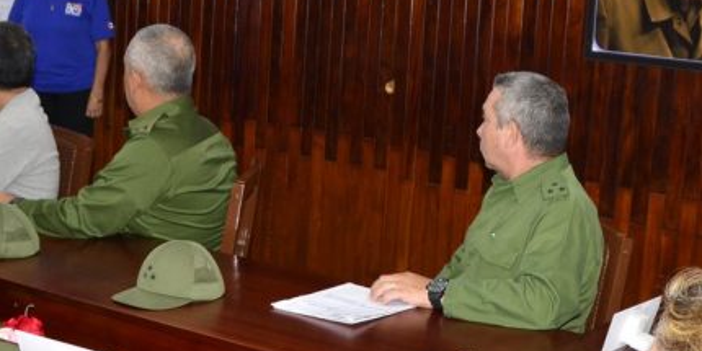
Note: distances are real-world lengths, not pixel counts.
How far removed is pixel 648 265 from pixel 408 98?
1372 millimetres

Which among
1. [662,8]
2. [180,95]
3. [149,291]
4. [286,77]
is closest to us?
[149,291]

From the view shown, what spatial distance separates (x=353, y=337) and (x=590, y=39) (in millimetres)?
2726

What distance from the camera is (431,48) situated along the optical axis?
589 centimetres

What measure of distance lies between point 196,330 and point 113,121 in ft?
14.4

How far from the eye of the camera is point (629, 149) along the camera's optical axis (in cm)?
529

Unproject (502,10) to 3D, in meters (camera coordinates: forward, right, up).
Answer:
(5.63, 0.64, 0.70)

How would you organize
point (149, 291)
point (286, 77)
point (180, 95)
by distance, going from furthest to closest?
point (286, 77) > point (180, 95) > point (149, 291)

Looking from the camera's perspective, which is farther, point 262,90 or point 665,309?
point 262,90

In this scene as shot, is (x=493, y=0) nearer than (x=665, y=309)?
No

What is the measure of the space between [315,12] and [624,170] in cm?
179

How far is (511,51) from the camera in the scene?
18.4 feet

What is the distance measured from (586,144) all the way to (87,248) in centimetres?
245

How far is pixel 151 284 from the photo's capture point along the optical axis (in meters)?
3.12

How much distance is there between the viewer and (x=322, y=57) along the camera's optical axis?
248 inches

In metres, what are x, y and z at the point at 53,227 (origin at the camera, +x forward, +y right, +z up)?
(3.77, -0.84, -0.15)

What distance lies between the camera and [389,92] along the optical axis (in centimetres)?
606

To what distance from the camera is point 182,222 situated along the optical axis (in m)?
4.01

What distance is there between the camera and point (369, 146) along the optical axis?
616 cm

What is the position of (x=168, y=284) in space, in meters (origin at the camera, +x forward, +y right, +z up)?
(3.11, -0.42, -0.25)

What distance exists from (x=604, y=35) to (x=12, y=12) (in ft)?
10.4

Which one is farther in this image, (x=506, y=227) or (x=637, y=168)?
(x=637, y=168)

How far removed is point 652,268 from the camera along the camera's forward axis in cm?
526
